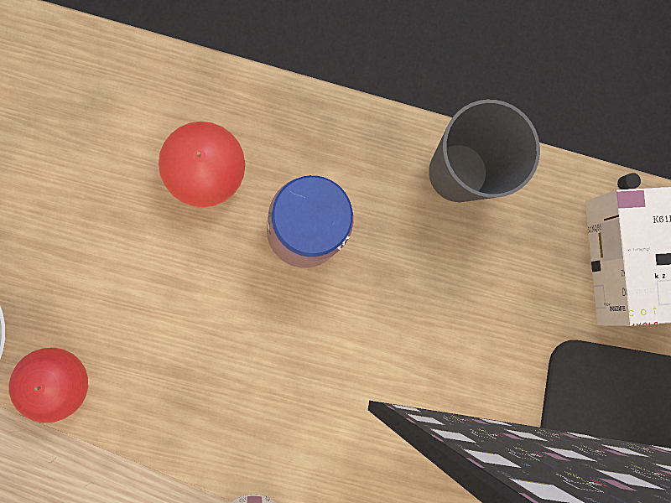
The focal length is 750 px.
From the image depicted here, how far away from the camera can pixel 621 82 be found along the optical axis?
1666 millimetres

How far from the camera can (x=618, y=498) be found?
1.033 ft

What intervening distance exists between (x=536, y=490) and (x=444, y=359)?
0.415 meters

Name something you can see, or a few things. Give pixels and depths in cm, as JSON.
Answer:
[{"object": "cup", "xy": [485, 152], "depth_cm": 72.0}, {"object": "cap", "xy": [629, 181], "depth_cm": 73.2}, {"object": "jar", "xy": [309, 221], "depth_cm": 60.3}]

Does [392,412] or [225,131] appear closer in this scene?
[392,412]

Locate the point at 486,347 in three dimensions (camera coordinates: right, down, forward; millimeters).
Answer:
(146, 93, 719)

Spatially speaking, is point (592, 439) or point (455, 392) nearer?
point (592, 439)

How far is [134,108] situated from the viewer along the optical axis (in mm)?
704

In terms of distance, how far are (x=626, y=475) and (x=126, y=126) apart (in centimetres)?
52.3

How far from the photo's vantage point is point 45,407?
2.029 feet

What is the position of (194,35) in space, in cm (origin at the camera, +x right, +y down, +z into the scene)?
(-29.8, -45.6, 157.3)

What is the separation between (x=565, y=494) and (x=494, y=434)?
0.193 m

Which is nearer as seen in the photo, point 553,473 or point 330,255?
point 553,473

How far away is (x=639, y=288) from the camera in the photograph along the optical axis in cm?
67.2

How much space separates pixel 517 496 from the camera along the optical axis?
28.2 cm

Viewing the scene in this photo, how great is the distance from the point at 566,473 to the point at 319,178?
0.320 meters

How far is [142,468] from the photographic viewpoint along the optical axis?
26.57 inches

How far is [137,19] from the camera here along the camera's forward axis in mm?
1563
